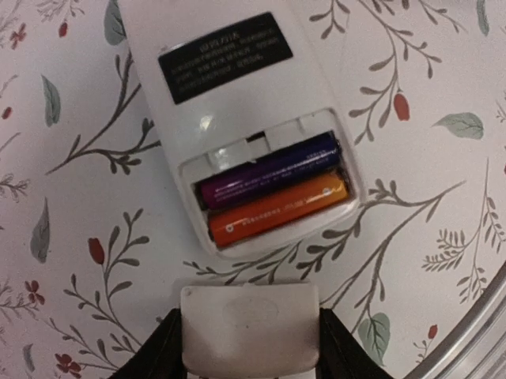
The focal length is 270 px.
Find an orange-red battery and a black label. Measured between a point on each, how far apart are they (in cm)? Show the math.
Orange-red battery: pixel (255, 217), depth ≈ 7.9 cm
Black label: pixel (250, 45), depth ≈ 7.1 cm
Gap across the image ≈ 5.0 cm
Depth gap = 7.9 - 7.1 = 0.8 cm
Distance = sqrt(gap across the image^2 + depth gap^2) = sqrt(5.0^2 + 0.8^2) = 5.1 cm
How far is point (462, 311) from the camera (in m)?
0.095
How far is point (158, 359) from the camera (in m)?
0.063
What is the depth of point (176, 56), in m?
0.072
